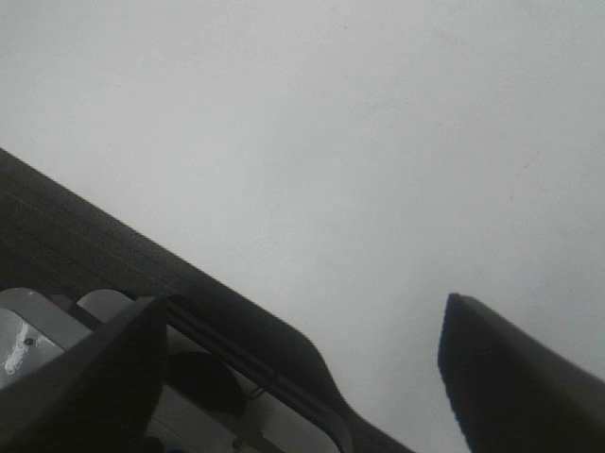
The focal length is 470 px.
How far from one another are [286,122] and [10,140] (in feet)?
0.761

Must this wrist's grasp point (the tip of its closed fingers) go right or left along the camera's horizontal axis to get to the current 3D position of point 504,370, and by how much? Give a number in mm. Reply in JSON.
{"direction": "right", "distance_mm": 38}

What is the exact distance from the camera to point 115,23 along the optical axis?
1.297 ft

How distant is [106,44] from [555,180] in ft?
1.163

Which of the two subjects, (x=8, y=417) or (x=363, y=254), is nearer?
(x=8, y=417)

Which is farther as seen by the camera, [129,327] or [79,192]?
[79,192]

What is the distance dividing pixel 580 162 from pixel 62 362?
31.2 cm

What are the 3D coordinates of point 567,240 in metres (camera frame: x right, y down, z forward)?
(0.163, 0.020, 0.293)

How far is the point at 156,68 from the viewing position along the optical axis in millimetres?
379

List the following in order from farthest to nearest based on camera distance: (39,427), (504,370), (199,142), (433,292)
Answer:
1. (199,142)
2. (433,292)
3. (504,370)
4. (39,427)

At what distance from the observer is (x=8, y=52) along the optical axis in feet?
1.345

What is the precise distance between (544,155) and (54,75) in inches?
14.99

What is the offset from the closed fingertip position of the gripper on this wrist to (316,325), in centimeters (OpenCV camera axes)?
(0.9, 4.6, 19.0)

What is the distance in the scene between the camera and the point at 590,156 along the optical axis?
11.83 inches

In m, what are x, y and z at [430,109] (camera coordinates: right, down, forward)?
(0.089, -0.068, 0.328)

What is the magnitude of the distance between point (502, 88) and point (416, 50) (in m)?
0.065

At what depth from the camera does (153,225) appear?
1.147 feet

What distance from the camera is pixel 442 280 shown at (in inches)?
11.88

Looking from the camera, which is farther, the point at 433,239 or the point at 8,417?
the point at 433,239

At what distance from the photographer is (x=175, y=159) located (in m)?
0.358

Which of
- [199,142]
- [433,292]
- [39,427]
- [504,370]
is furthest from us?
[199,142]

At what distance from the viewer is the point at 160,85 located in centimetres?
37.5

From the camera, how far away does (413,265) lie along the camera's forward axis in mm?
307

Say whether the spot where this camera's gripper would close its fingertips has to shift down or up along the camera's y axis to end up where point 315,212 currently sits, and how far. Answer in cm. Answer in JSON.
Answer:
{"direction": "up", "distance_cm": 2.8}

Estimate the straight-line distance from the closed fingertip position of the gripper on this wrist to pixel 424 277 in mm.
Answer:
201

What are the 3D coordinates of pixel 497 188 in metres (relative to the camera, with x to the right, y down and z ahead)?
(0.127, -0.013, 0.307)

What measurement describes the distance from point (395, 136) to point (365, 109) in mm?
30
